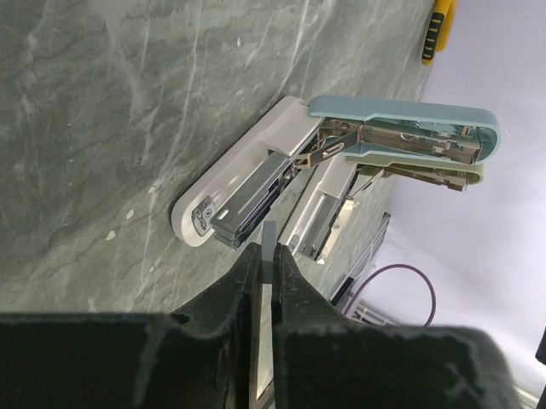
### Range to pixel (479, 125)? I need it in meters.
0.182 m

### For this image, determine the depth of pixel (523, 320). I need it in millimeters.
703 mm

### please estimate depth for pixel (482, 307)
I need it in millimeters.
742 mm

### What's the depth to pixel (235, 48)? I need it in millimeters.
162 mm

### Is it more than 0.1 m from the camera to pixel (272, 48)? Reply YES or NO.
YES

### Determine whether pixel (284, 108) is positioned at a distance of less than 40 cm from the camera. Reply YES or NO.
YES

